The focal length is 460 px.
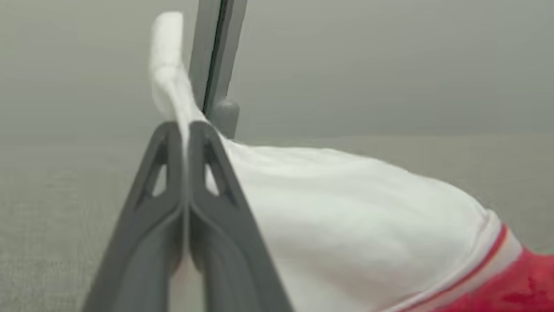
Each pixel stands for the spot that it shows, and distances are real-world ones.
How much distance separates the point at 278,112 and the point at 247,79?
0.272ft

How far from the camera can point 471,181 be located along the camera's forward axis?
0.384 m

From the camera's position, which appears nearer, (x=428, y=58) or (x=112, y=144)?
(x=112, y=144)

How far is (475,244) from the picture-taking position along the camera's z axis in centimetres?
16.3

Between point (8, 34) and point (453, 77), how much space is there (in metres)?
0.676

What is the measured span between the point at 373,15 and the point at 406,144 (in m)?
0.311

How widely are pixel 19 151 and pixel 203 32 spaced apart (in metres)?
0.349

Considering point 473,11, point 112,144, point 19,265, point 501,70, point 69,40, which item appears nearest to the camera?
point 19,265

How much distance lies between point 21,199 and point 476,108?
2.584 feet

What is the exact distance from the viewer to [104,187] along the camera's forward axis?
28.5 cm

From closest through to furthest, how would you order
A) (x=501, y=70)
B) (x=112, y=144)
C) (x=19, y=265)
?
(x=19, y=265) < (x=112, y=144) < (x=501, y=70)

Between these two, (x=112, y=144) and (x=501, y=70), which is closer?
(x=112, y=144)

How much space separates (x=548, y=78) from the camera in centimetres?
87.4

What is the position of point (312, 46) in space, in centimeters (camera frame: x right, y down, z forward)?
(5.0, -15.7, 67.0)

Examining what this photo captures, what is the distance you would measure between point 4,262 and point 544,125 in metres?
0.970

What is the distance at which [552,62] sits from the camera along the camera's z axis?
0.851 meters

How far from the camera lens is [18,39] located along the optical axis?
0.506 metres

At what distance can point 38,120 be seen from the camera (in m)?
0.580

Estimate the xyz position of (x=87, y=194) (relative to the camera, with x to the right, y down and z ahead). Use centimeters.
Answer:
(-11.7, 2.5, 27.6)

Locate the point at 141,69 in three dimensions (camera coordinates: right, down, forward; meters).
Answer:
(-0.180, -0.115, 0.590)

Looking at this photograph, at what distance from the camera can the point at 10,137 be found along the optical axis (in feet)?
1.903

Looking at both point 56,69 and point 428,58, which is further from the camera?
point 428,58

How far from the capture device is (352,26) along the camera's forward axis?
673 mm
